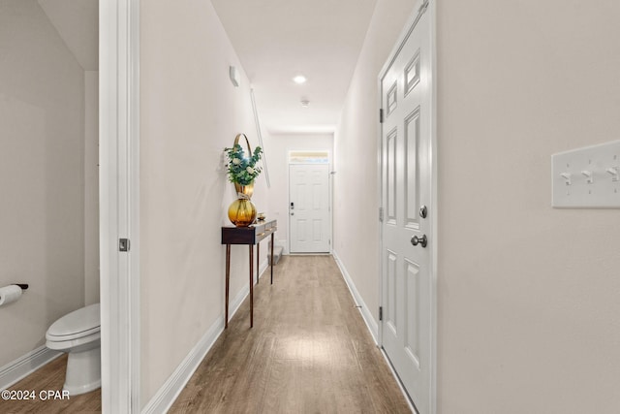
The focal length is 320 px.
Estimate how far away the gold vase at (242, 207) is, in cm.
274.6
